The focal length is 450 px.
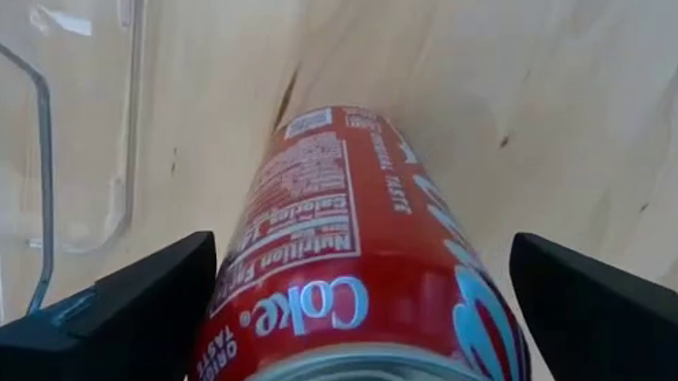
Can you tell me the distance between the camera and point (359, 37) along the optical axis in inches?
6.26

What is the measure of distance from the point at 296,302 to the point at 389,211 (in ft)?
0.09

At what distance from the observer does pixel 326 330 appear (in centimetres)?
6.5

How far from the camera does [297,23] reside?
15.6 cm

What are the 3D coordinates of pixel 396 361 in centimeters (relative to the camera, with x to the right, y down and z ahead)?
(0.8, 2.4, 6.4)

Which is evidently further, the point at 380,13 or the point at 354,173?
the point at 380,13

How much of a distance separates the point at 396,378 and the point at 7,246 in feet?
0.64

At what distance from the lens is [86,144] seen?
0.553 ft

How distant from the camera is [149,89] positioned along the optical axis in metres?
0.16

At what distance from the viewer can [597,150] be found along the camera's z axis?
0.18 meters

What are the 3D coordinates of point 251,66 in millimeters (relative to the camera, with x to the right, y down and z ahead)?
(-33, -46, 161)

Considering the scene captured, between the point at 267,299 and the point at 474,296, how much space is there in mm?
34

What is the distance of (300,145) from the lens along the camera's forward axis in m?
0.12

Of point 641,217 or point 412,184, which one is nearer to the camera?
point 412,184

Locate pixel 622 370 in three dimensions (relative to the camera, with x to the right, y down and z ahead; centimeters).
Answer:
(4.5, 2.9, 7.4)

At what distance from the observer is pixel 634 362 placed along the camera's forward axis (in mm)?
72

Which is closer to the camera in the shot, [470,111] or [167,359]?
[167,359]

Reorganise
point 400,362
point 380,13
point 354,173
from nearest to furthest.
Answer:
point 400,362 < point 354,173 < point 380,13

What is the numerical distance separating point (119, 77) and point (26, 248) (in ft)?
0.30

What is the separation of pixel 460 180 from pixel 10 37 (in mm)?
180

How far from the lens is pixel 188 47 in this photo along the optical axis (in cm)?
15.6

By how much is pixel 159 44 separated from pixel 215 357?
124mm

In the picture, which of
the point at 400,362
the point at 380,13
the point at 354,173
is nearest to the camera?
the point at 400,362
